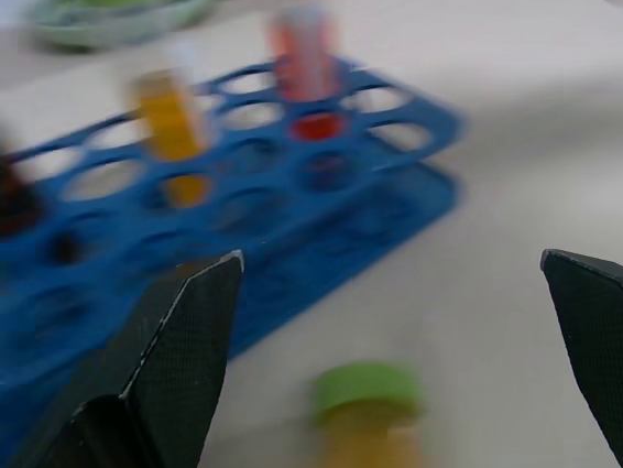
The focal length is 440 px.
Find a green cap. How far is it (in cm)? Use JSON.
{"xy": [368, 387], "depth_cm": 12.0}
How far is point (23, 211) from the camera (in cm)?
15.7
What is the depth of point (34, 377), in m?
0.116
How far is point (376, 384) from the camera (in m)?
0.120
